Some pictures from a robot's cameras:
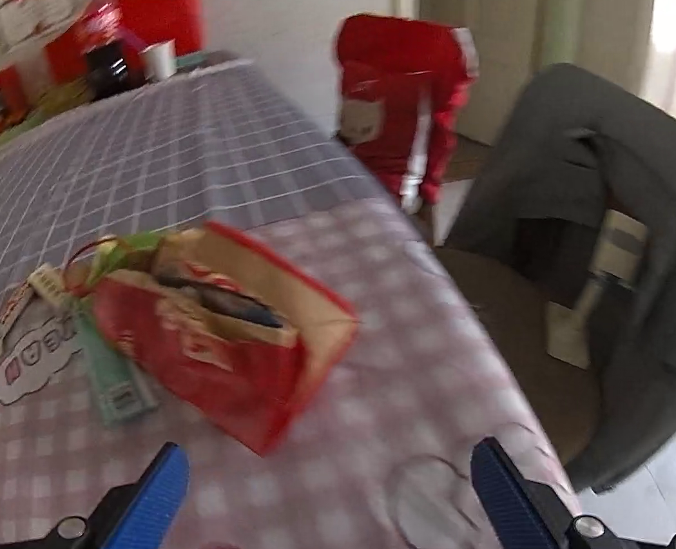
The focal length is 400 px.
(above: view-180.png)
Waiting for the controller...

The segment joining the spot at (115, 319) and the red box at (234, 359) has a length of 8 centimetres.
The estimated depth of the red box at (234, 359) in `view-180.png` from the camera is 15 centimetres.
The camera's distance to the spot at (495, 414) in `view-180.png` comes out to 16 centimetres.
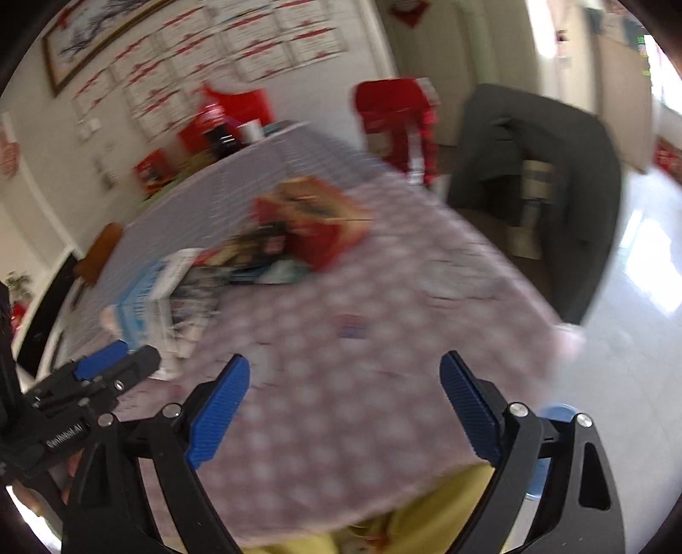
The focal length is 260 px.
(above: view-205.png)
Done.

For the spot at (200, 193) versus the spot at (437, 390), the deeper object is the spot at (200, 193).
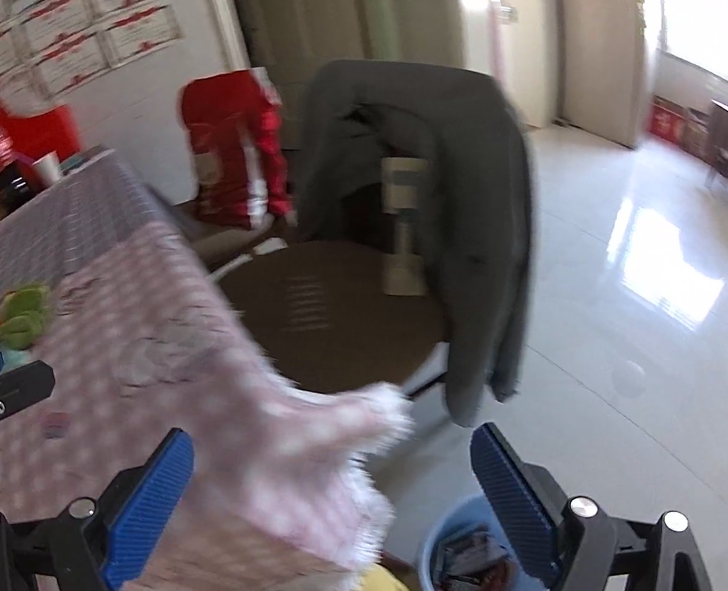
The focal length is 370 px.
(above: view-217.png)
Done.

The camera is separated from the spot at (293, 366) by 56 centimetres.
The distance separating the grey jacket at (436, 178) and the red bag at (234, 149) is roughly 58 centimetres.
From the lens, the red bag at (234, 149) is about 85 centimetres away.
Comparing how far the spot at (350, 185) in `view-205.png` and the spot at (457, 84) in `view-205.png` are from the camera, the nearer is the spot at (350, 185) in `view-205.png`.
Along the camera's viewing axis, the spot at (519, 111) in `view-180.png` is 58 centimetres out.
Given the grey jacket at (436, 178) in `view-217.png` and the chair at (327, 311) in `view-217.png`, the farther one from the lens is the chair.
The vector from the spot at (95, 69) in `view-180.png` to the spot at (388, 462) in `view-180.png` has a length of 99 centimetres.
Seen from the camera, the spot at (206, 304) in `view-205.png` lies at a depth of 27 centimetres.
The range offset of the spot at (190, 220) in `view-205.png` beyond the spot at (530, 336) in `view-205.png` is 36 centimetres.
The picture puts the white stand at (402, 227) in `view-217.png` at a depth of 65 centimetres.
